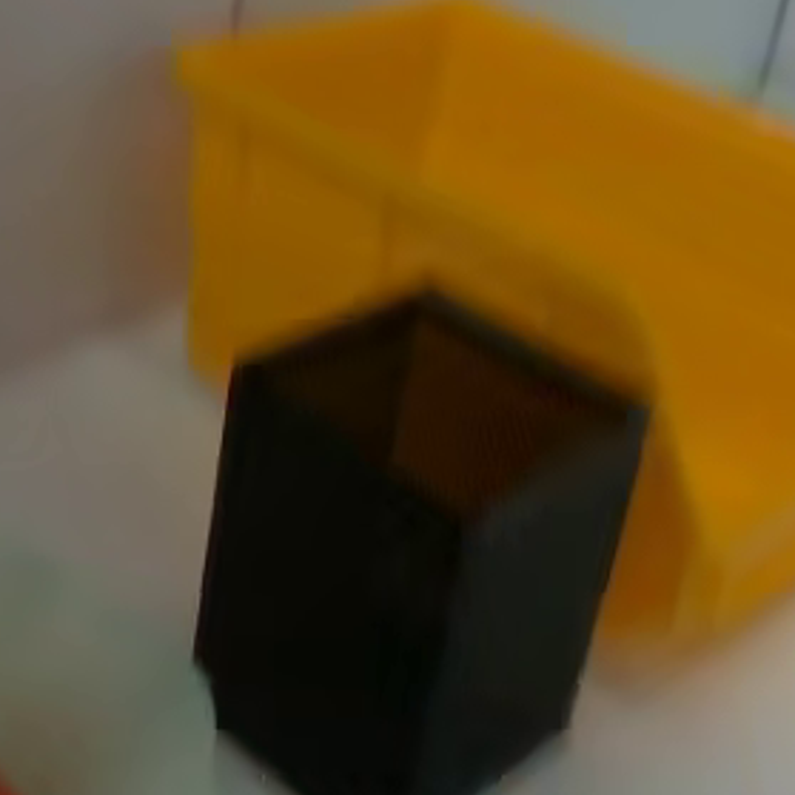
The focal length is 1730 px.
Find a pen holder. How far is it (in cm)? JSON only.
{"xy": [411, 594], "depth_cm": 37.4}
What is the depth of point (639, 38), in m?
0.818
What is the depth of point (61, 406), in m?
0.570
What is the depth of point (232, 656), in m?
0.428
